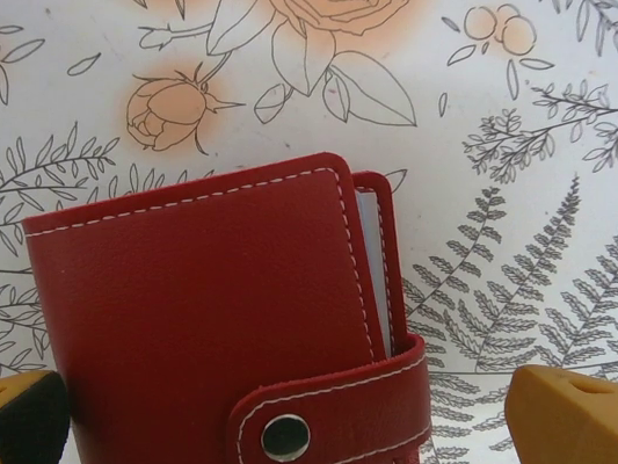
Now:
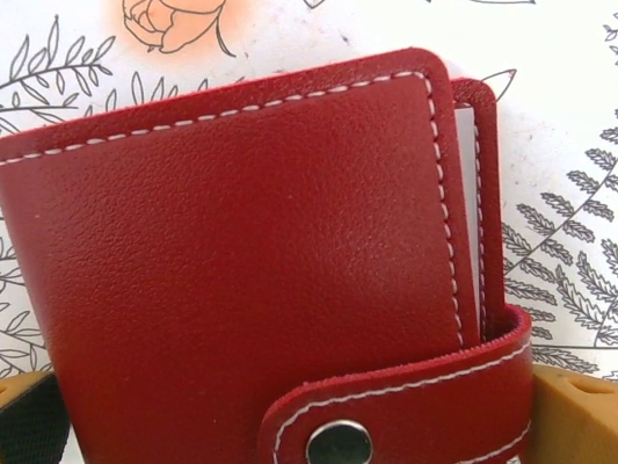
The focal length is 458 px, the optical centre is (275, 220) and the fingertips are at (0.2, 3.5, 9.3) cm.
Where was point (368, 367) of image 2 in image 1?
[305, 375]
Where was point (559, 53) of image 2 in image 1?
[435, 159]
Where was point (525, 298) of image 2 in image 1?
[423, 335]
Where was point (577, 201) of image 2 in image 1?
[455, 262]
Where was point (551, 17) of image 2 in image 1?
[428, 135]
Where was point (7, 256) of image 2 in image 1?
[18, 303]
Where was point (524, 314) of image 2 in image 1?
[420, 339]
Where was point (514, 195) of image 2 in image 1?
[410, 258]
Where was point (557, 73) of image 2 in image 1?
[434, 172]
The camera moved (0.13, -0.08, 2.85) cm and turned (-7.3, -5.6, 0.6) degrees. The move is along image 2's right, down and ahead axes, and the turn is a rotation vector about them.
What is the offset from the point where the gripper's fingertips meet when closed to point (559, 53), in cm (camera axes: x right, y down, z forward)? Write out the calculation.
Match in image 1: (435, 159)
Lens distortion: small
With the camera's turn undone = (435, 159) rotated by (7.3, 5.6, -0.6) degrees = (491, 92)
Shift in x = 491 − 559 = -68 px
Pixels from centre = 491 − 275 = 216 px
Depth = (focal length × move right − pixels from centre × move ahead) ÷ shift = (458 × 0.13 − 216 × 2.85) ÷ (-68) = (59.54 − 615.6) ÷ (-68) = -556.06 ÷ (-68) = 8.2 cm
Right of the camera = (x − centre x) × depth ÷ focal length = (559 − 275) × 8.2 ÷ 458 = 5.1 cm
Down from the camera = (y − centre y) × depth ÷ focal length = (53 − 220) × 8.2 ÷ 458 = -3.0 cm
From the fingertips = (right, down, depth) − fingertips = (5.1, -3.0, 8.2) − (0.2, 3.5, 9.3) = (4.9, -6.5, -1.1) cm
Would closing now pinch that exact spot? no
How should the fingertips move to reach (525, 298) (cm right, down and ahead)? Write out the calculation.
Match in image 1: (423, 335)
Lens distortion: small
With the camera's turn undone = (423, 335) rotated by (7.3, 5.6, -0.6) degrees = (471, 276)
Shift in x = 471 − 525 = -54 px
Pixels from centre = 471 − 275 = 196 px
Depth = (focal length × move right − pixels from centre × move ahead) ÷ shift = (458 × 0.13 − 196 × 2.85) ÷ (-54) = (59.54 − 558.6) ÷ (-54) = -499.06 ÷ (-54) = 9.2 cm
Right of the camera = (x − centre x) × depth ÷ focal length = (525 − 275) × 9.2 ÷ 458 = 5.0 cm
Down from the camera = (y − centre y) × depth ÷ focal length = (298 − 220) × 9.2 ÷ 458 = 1.6 cm
From the fingertips = (right, down, depth) − fingertips = (5.0, 1.6, 9.2) − (0.2, 3.5, 9.3) = (4.8, -1.9, -0.1) cm
Would closing now pinch that exact spot? maybe
